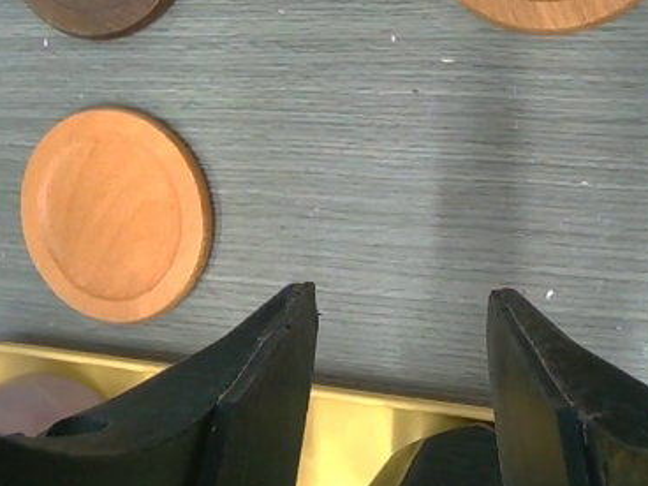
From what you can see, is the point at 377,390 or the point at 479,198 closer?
the point at 479,198

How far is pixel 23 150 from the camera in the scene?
0.315 meters

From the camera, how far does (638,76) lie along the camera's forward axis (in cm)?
21.7

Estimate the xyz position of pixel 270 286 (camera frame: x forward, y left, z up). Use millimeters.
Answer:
(281, 20, -17)

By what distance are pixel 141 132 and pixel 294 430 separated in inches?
7.41

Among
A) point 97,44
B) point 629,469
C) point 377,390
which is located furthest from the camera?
point 97,44

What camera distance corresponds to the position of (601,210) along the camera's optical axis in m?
0.229

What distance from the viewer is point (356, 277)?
267mm

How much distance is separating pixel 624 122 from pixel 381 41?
0.090 m

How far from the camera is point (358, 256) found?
26.5 centimetres

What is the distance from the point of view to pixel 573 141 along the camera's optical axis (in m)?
0.229

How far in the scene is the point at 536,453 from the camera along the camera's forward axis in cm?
8.9

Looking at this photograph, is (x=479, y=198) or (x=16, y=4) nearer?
(x=479, y=198)

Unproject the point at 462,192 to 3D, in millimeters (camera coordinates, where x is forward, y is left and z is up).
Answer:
(246, -50, 18)

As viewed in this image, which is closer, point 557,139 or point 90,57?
point 557,139

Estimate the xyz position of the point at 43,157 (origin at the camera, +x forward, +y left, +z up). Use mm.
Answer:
(304, 116, 36)

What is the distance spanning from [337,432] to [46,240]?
0.486 feet

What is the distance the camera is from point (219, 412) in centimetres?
8.2

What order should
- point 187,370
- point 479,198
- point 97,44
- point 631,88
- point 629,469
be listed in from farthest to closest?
1. point 97,44
2. point 479,198
3. point 631,88
4. point 187,370
5. point 629,469

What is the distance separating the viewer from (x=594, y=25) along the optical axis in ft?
0.716

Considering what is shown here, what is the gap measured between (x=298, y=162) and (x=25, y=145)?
0.128 m

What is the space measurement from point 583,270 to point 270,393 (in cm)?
16.4
